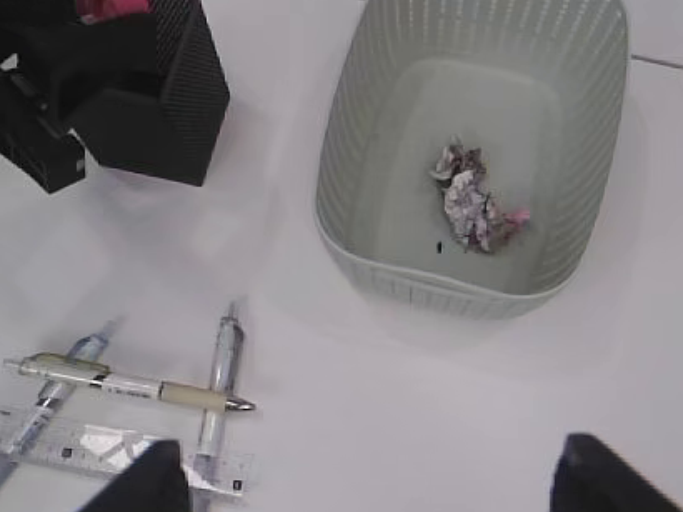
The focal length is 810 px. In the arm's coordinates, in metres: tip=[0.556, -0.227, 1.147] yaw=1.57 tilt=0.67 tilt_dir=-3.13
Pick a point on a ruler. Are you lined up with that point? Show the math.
Ruler: at (100, 452)
Going straight down, the gripper lands at: (360, 485)
Gap right in the image ≈ -0.152 m
Gap up in the image ≈ 0.021 m
Image right, in the arm's axes = (cos(yaw), sin(yaw)) = (cos(1.57), sin(1.57)) = (0.001, 1.000)
Image up, in the arm's axes = (-sin(yaw), cos(yaw)) = (-1.000, 0.001)
Move = gap right × image right + gap up × image up = -0.152 × (0.001, 1.000) + 0.021 × (-1.000, 0.001) = (-0.021, -0.152) m
Target = tip + move = (0.556, -0.227) + (-0.021, -0.152) = (0.535, -0.379) m
Length of the move = √((-0.021)² + (-0.152)²) = 0.153 m
Lined up (within 0.02 m)? 0.153 ≥ 0.02, so no
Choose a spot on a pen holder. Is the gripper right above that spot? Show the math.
Pen holder: at (154, 124)
Going straight down, the gripper lands at: (360, 485)
Gap right in the image ≈ -0.115 m
Gap up in the image ≈ 0.199 m
Image right, in the arm's axes = (cos(yaw), sin(yaw)) = (cos(1.57), sin(1.57)) = (0.001, 1.000)
Image up, in the arm's axes = (-sin(yaw), cos(yaw)) = (-1.000, 0.001)
Move = gap right × image right + gap up × image up = -0.115 × (0.001, 1.000) + 0.199 × (-1.000, 0.001) = (-0.199, -0.115) m
Target = tip + move = (0.556, -0.227) + (-0.199, -0.115) = (0.357, -0.342) m
Length of the move = √((-0.199)² + (-0.115)²) = 0.230 m
Lined up (within 0.02 m)? 0.230 ≥ 0.02, so no
